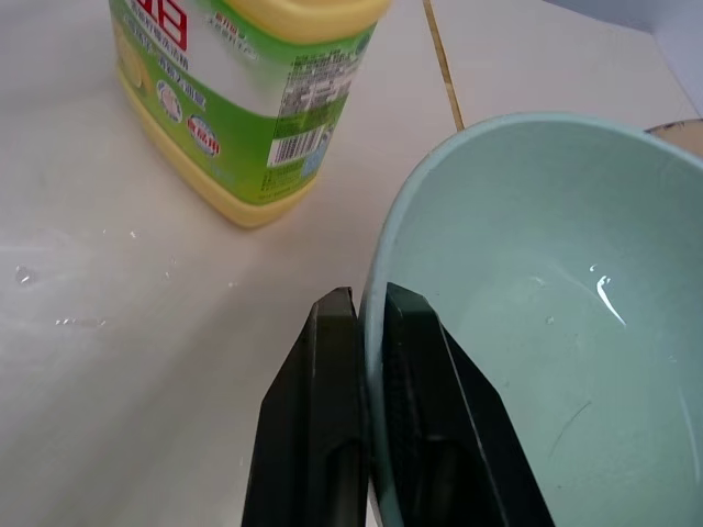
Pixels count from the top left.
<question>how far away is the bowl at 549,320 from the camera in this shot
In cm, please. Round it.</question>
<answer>around 14 cm</answer>
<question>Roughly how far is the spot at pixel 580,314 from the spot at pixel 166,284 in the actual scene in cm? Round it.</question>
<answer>around 17 cm</answer>
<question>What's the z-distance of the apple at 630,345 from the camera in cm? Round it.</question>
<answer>apple not found</answer>
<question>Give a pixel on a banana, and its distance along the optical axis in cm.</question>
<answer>not found</answer>
